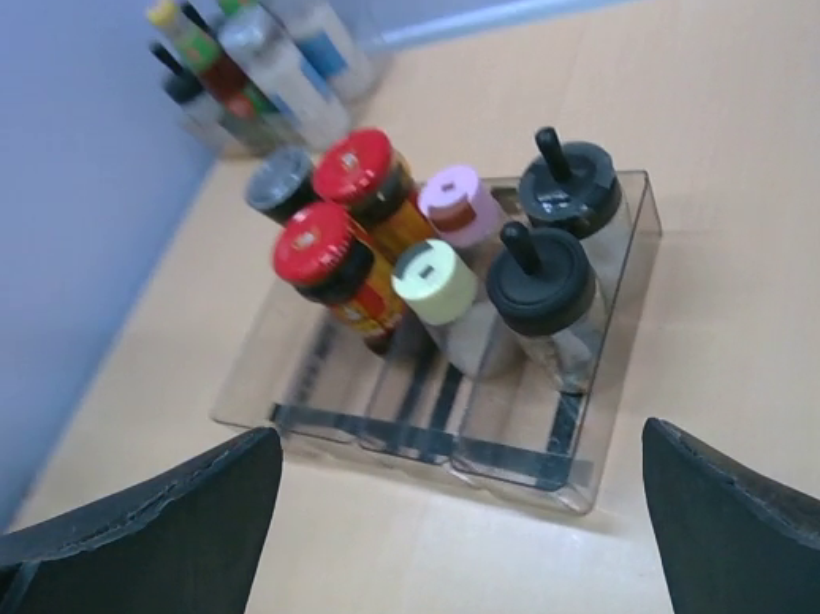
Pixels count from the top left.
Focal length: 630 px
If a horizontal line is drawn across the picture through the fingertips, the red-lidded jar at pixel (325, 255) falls above it.
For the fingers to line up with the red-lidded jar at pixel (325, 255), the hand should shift 10 cm left.
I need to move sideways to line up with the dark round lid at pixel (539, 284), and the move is 4 cm right.
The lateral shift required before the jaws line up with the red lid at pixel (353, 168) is 8 cm left.
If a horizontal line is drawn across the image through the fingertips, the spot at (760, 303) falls above it.
